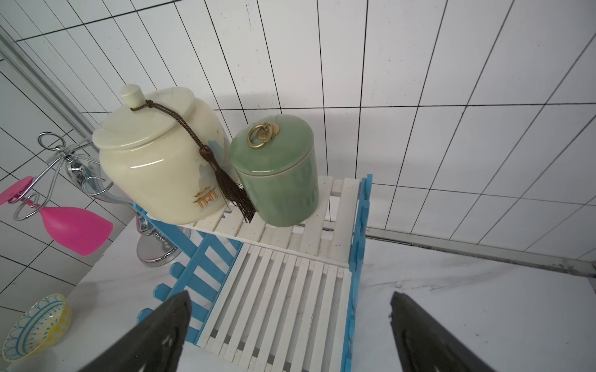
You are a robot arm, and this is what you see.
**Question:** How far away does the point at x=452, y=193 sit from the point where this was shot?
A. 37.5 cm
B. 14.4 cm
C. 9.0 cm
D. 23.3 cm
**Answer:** A. 37.5 cm

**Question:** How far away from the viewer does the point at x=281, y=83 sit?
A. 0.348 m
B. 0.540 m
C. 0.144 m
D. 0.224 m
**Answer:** A. 0.348 m

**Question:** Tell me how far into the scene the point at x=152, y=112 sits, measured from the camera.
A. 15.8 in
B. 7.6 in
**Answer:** B. 7.6 in

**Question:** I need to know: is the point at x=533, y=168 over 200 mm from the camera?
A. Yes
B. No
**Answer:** A. Yes

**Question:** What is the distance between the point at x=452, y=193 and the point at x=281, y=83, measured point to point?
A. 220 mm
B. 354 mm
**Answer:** B. 354 mm

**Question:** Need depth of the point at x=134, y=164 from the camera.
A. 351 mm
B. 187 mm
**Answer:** B. 187 mm

